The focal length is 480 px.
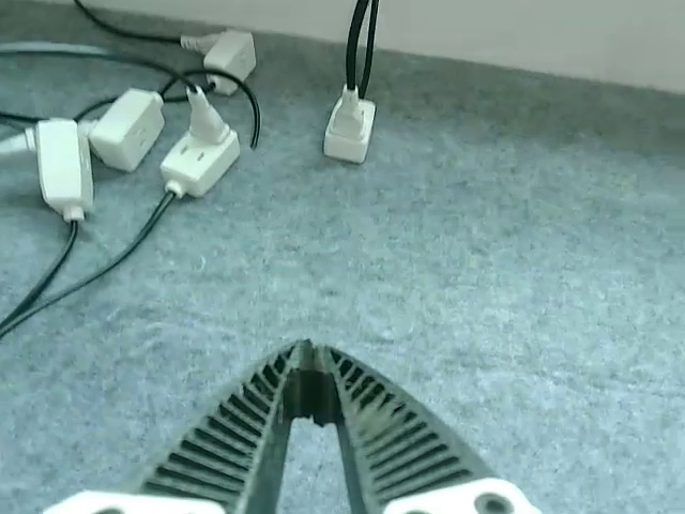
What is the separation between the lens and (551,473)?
0.236 meters

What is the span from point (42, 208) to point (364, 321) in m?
0.208

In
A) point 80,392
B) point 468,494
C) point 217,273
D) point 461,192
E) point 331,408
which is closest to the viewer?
point 468,494

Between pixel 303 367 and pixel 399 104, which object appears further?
pixel 399 104

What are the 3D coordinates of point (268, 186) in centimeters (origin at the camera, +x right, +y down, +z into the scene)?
(-6.0, -4.9, 32.9)

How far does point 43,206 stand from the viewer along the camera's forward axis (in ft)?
0.973

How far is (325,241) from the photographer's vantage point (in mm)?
306

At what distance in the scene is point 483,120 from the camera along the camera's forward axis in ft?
1.302

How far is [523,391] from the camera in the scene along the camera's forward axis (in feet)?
0.855

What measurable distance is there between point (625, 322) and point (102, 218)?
323 millimetres

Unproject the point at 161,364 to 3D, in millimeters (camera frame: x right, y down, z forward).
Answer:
(-98, 54, 243)

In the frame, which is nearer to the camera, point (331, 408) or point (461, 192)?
point (331, 408)

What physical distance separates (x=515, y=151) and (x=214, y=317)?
0.259 metres

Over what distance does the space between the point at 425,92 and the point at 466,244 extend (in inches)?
6.43

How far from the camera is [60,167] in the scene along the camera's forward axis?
0.274 m

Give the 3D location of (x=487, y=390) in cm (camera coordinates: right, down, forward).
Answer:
(7.0, 7.1, 25.9)

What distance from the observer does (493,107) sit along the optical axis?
40.8 centimetres

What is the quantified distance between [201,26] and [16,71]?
0.153 m

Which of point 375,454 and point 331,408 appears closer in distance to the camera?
point 375,454

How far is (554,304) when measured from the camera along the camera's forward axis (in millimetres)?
296

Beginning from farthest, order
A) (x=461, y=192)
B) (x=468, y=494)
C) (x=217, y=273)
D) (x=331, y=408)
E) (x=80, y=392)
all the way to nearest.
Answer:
(x=461, y=192)
(x=217, y=273)
(x=80, y=392)
(x=331, y=408)
(x=468, y=494)

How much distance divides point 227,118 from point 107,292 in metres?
0.166

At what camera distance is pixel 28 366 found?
23.6cm
